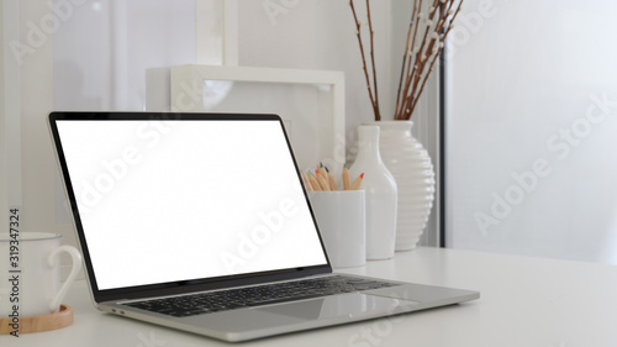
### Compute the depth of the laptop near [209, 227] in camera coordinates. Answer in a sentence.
It's 4.0 feet away.

